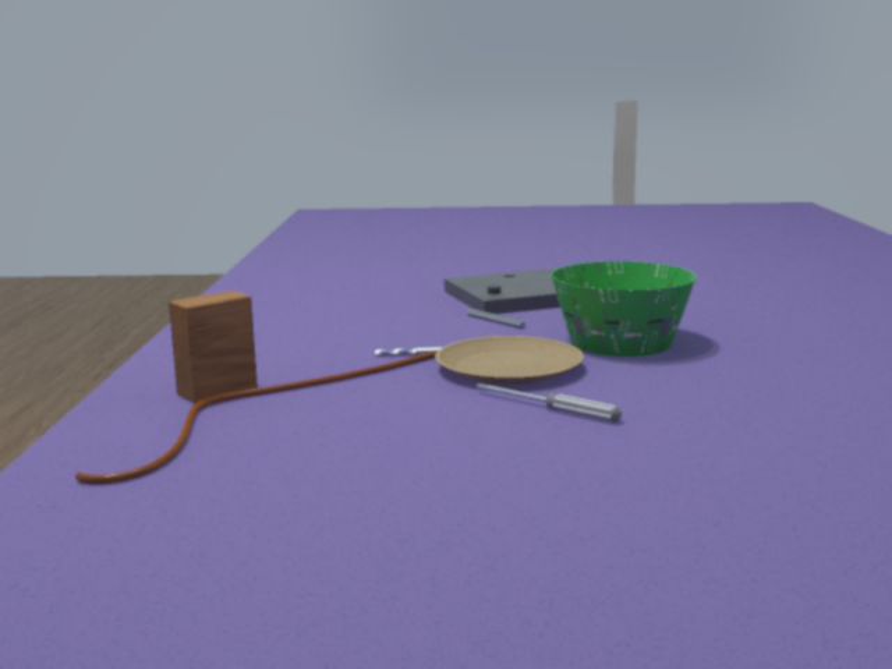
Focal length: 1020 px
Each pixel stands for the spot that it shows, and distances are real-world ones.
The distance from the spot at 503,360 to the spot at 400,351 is 0.102 m.
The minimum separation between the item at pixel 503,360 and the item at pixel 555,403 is 0.008 m.
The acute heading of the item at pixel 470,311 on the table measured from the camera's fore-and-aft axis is 42 deg.
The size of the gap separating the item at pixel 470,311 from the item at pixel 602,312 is 0.057 m.
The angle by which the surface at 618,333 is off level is 73 deg.
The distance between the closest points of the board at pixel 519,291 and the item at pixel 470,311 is 0.007 m.
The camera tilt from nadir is 75 deg.
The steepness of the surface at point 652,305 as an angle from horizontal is 74 deg.
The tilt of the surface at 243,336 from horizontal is 90 deg.
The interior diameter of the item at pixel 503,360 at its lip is 0.127 m.
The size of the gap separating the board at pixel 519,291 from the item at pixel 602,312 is 0.100 m.
